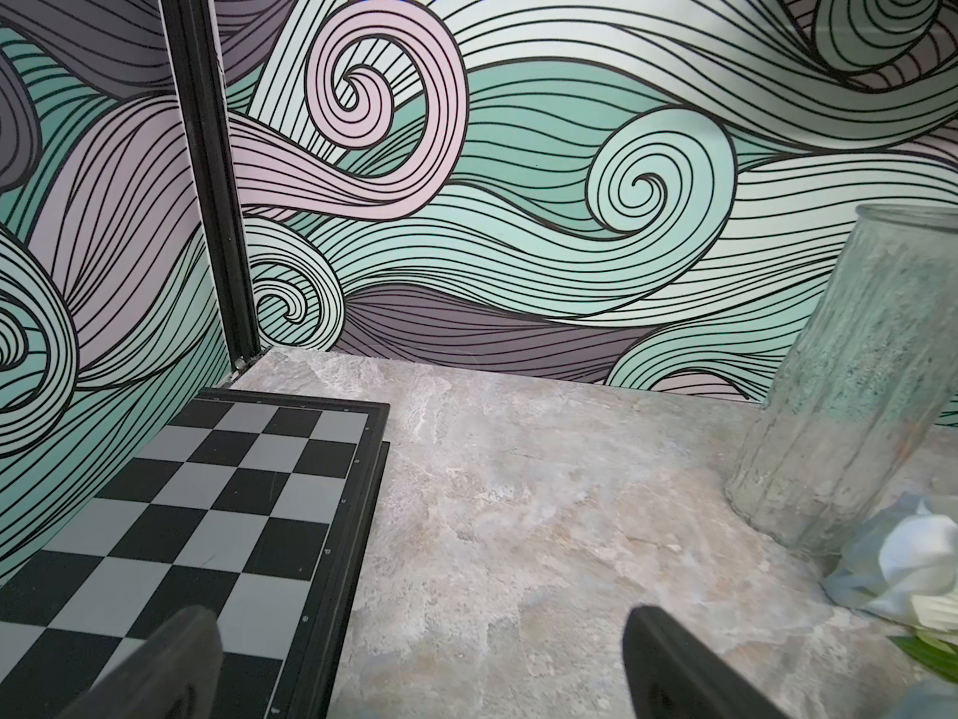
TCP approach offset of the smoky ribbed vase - 15 centimetres
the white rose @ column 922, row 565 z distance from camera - 22 centimetres
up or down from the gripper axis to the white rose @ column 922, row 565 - down
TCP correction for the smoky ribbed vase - right 27 centimetres, then up 1 centimetre
